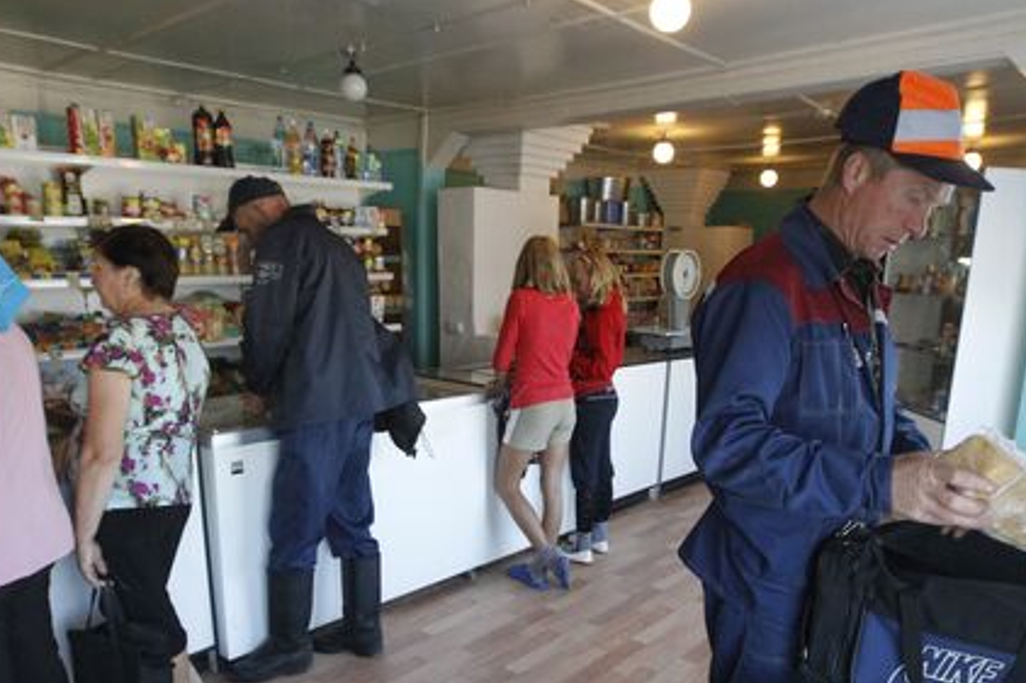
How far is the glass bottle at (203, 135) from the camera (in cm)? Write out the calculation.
Opposite edges: (202, 105), (202, 165)
Real size ≈ 35.6 cm
Size in the image = 165 - 105 = 60 px
Focal length ≈ 760 px
Distance from the camera = focal length * real size / size in the image = 760 * 35.6 / 60 = 450.9 cm
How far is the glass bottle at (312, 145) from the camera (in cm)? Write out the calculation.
Opposite edges: (311, 120), (311, 175)
Real size ≈ 35.8 cm
Size in the image = 175 - 120 = 55 px
Distance from the camera = focal length * real size / size in the image = 760 * 35.8 / 55 = 494.7 cm
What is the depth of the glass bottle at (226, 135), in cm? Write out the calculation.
Opposite edges: (221, 110), (225, 167)
Real size ≈ 34.4 cm
Size in the image = sqrt((225 - 221)^2 + (167 - 110)^2) = 57 px
Distance from the camera = focal length * real size / size in the image = 760 * 34.4 / 57 = 458.7 cm
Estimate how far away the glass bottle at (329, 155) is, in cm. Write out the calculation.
Opposite edges: (328, 134), (328, 177)
Real size ≈ 29.3 cm
Size in the image = 177 - 134 = 43 px
Distance from the camera = focal length * real size / size in the image = 760 * 29.3 / 43 = 517.9 cm
